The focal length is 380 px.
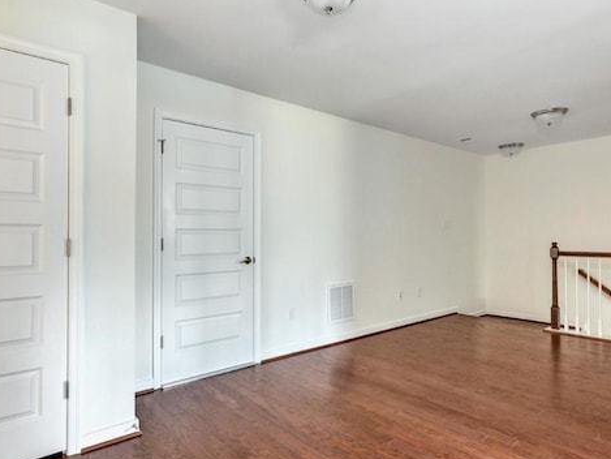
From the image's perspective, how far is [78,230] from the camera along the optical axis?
7.06ft

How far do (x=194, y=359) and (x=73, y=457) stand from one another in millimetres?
1153

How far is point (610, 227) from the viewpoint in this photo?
193 inches

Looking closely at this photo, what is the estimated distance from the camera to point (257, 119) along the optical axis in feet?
11.9

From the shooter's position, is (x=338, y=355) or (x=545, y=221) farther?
(x=545, y=221)

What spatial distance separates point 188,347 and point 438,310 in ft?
12.1

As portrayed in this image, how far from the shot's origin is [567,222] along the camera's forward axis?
528 centimetres

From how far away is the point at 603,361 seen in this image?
3.48m

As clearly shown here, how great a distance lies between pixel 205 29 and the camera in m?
2.46

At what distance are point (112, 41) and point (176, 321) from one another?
2028 millimetres

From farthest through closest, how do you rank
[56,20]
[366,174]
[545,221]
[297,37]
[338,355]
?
[545,221] > [366,174] > [338,355] > [297,37] > [56,20]

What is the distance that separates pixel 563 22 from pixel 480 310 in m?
4.81

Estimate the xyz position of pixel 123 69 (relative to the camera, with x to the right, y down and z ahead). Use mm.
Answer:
(-1088, -957, 2327)

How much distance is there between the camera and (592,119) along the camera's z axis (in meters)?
4.14

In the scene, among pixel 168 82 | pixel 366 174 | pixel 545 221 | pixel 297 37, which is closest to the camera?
pixel 297 37

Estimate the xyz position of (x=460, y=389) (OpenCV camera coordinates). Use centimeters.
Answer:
(122, 125, 291)

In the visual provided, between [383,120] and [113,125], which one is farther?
[383,120]

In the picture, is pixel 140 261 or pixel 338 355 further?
pixel 338 355

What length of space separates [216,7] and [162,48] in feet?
2.38

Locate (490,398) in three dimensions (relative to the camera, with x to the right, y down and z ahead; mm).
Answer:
(1368, 1244, 2736)

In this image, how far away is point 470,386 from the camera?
2.96m

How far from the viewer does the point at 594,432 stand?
2226mm

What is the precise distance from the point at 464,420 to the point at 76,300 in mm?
2459
